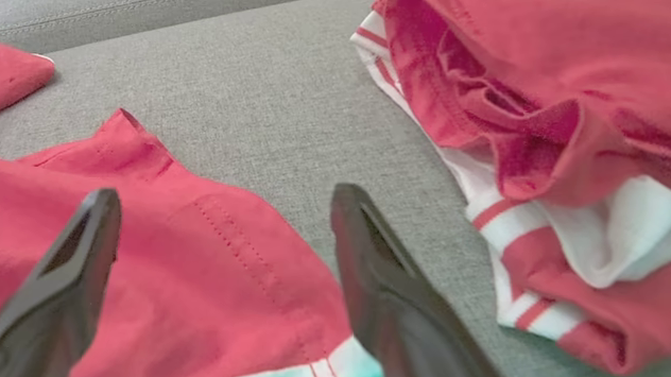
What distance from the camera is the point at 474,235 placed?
0.183 metres

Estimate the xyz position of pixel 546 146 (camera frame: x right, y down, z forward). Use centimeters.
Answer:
(6.1, -1.3, 17.1)

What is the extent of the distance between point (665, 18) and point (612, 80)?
0.037m

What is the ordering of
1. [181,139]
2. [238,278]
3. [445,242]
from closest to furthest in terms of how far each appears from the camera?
1. [238,278]
2. [445,242]
3. [181,139]

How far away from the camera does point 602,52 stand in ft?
0.625

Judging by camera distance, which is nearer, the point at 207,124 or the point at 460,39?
the point at 460,39

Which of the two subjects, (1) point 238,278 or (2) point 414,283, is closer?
(2) point 414,283

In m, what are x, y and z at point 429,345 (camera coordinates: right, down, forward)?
(0.012, 0.021, 0.077)

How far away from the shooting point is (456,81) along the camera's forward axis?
206 millimetres

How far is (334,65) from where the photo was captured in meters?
0.273

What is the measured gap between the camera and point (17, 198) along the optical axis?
0.586 feet

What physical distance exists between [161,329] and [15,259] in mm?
57

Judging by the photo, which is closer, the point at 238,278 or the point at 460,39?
the point at 238,278

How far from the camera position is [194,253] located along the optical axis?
0.154 m

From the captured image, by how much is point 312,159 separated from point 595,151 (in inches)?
3.79

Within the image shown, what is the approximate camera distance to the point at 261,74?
270 mm

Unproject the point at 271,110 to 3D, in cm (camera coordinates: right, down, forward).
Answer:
(-2.9, -3.6, 24.0)

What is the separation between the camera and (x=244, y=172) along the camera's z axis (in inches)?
8.15

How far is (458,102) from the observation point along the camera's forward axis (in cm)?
20.5

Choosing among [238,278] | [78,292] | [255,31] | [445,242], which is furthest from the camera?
[255,31]

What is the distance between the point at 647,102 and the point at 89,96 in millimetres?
239

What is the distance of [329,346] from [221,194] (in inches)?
2.29

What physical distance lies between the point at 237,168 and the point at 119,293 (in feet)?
0.256
